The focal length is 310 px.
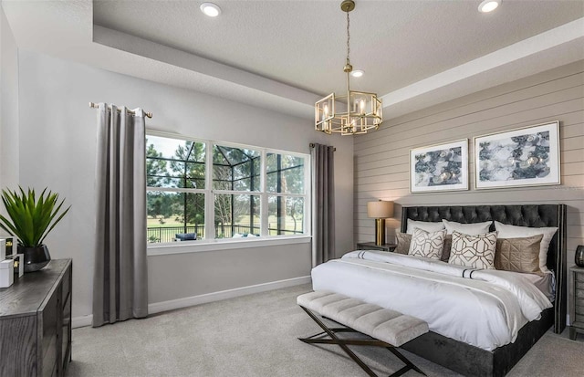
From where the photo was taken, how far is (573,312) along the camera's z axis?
2.87 metres

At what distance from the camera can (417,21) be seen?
2.83 metres

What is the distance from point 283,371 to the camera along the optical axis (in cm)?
231

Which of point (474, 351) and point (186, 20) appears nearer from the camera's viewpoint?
point (474, 351)

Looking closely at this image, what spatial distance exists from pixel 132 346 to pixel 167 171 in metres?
2.00

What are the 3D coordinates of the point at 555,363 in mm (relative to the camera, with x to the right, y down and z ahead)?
(2074, 1380, 2418)

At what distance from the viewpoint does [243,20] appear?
111 inches

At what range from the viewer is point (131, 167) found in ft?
11.4

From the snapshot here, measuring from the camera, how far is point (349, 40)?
3150 mm

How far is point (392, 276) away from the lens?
2.75 meters

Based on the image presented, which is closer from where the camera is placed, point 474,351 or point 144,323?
point 474,351

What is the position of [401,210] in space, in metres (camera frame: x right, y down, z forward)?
(1.74, 0.35, 4.84)

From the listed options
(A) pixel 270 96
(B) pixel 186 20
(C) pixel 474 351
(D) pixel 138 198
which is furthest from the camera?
(A) pixel 270 96

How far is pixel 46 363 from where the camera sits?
1.47m

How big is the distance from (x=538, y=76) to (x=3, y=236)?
17.2 feet

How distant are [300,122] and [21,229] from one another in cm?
392

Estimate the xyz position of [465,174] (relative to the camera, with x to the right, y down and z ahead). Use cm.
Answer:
(232, -18, 409)

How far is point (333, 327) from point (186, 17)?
3303mm

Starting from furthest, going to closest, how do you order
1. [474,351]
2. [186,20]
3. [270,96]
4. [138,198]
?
[270,96] > [138,198] > [186,20] > [474,351]

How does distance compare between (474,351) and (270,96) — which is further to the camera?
(270,96)

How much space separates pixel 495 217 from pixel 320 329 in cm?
248

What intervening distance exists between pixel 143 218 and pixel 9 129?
1.40m

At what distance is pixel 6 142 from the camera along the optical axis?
2.48 meters
